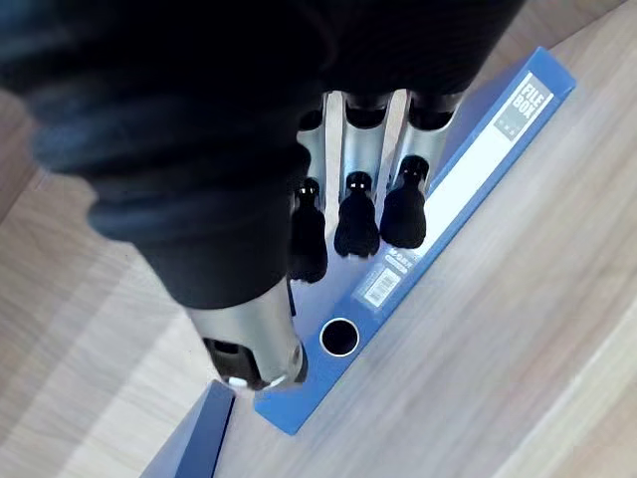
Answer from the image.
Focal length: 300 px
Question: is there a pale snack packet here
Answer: nope

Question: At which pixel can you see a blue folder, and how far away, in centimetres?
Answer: x=468, y=168, 20.8cm

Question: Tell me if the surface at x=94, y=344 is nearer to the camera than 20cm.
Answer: nope

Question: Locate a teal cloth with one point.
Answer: not visible

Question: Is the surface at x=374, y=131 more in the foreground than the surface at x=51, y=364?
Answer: yep

